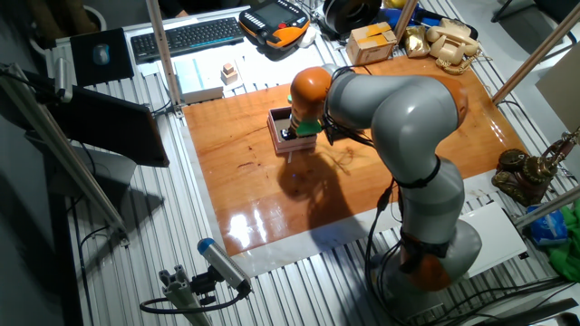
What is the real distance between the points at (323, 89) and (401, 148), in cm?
37.3
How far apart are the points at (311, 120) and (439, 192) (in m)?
0.489
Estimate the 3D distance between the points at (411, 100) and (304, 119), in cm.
48.2
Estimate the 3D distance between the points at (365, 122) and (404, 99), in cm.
16.4
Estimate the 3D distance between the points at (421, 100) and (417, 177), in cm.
15.7
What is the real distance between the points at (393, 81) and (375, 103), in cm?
6.1
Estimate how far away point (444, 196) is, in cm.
87.1
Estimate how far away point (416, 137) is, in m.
0.783
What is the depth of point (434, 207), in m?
0.887
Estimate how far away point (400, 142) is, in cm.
78.5
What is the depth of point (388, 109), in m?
0.806
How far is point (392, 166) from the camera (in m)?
0.839
